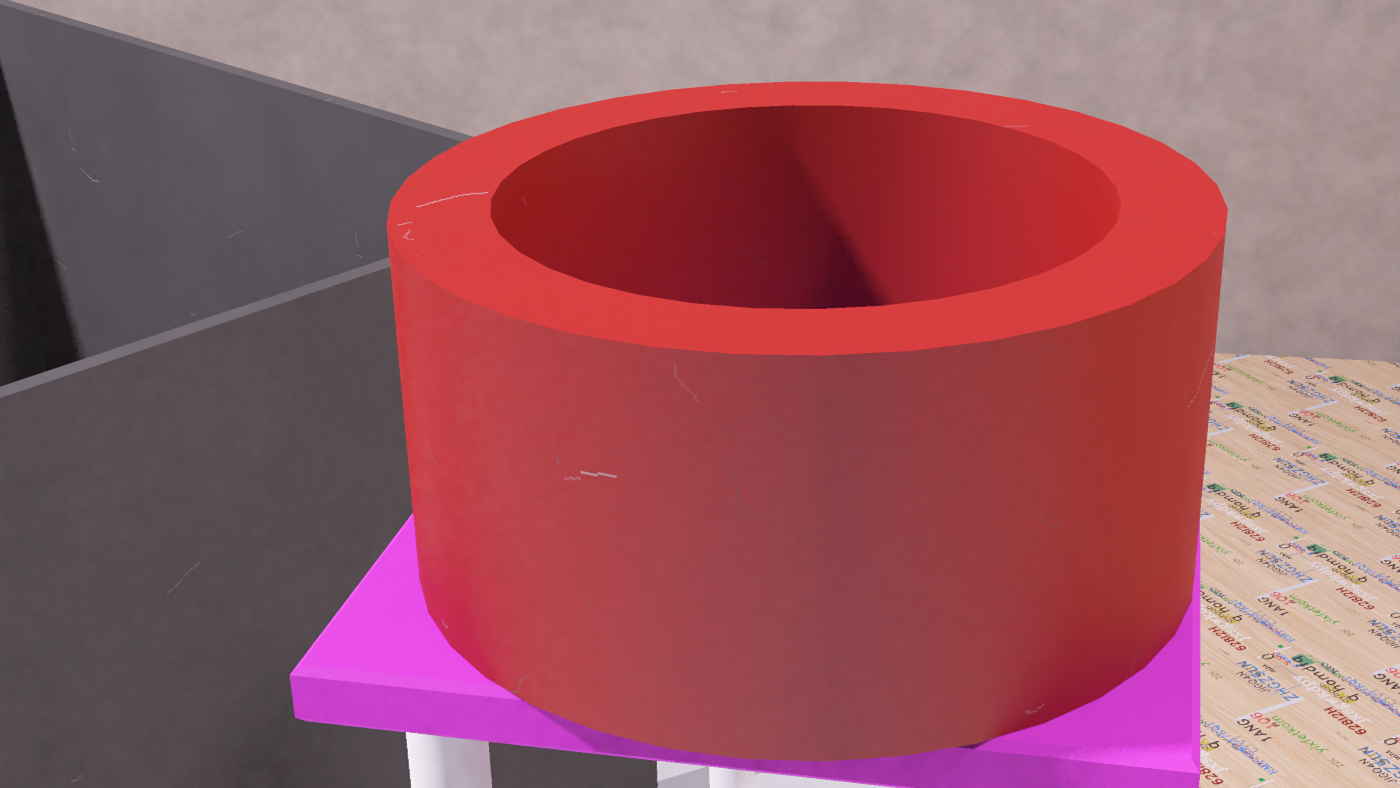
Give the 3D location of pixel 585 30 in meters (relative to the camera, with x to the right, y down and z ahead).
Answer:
(-0.170, -0.539, 2.969)

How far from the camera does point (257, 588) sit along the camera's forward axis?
543 mm

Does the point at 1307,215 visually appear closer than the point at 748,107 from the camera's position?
No

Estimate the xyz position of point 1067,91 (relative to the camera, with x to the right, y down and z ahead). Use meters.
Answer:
(0.528, -0.434, 2.875)

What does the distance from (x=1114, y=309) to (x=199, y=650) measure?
1.248ft

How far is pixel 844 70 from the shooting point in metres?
2.922

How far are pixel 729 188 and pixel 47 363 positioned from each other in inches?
27.97

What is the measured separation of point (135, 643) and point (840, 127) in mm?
309

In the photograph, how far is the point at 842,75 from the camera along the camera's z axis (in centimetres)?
292.5

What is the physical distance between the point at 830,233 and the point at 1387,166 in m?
2.739

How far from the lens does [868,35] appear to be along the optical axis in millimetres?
2894

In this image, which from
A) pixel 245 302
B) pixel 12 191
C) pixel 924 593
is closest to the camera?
pixel 924 593

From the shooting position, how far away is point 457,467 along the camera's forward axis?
22.6cm

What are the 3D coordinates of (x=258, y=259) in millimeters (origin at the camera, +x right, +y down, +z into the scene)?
(-168, -51, 763)

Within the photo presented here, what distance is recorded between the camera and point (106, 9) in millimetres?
3096

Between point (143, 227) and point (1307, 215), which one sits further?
point (1307, 215)

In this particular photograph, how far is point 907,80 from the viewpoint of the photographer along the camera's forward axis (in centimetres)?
291.1

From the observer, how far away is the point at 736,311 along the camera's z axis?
0.209 metres

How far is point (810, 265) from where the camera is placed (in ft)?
0.944

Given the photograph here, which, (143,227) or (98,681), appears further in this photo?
(143,227)

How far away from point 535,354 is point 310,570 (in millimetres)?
362

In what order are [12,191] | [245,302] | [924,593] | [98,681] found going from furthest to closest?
[12,191]
[245,302]
[98,681]
[924,593]

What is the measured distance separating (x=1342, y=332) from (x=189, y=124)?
246.0 cm
